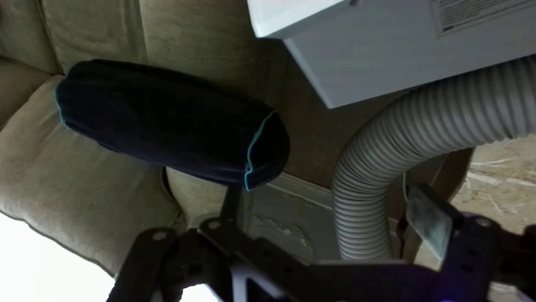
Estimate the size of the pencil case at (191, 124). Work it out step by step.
Real size ≈ 42.6 cm
Endpoints: (59, 84), (288, 155)
Size in the image = √((288 - 59)² + (155 - 84)²) = 240 px
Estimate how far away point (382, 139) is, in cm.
57.9
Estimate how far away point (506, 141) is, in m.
0.54
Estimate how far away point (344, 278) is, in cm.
8.8
